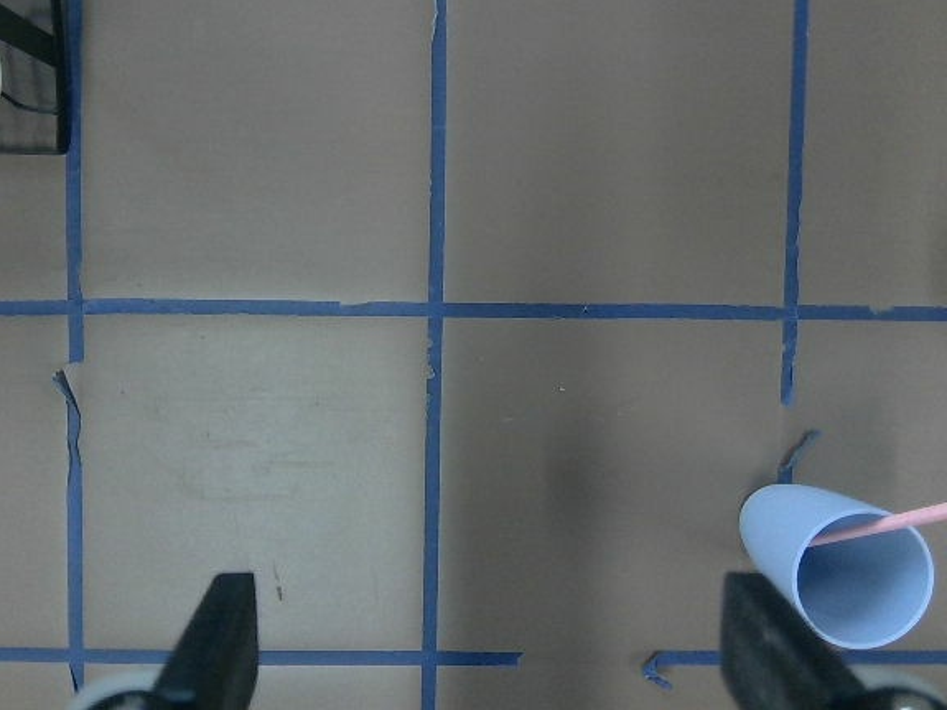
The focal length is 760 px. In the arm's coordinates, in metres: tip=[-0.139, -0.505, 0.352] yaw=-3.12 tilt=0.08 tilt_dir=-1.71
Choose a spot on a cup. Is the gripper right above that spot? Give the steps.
Cup: pixel (842, 560)
Spot straight below the gripper: (437, 385)
Offset right in the image ≈ 0.256 m
Offset up in the image ≈ -0.111 m
Image right, in the arm's axes = (cos(yaw), sin(yaw)) = (cos(-3.12), sin(-3.12)) = (-1.000, -0.022)
Image up, in the arm's axes = (-sin(yaw), cos(yaw)) = (0.022, -1.000)
Move = offset right * image right + offset up * image up = 0.256 * (-1.000, -0.022) + (-0.111) * (0.022, -1.000) = (-0.258, 0.105) m
Target = tip + move = (-0.139, -0.505) + (-0.258, 0.105) = (-0.397, -0.400) m
Distance to move = sqrt((-0.258)^2 + 0.105^2) = 0.279 m
Lined up (within 0.02 m)? 0.279 >= 0.02, so no
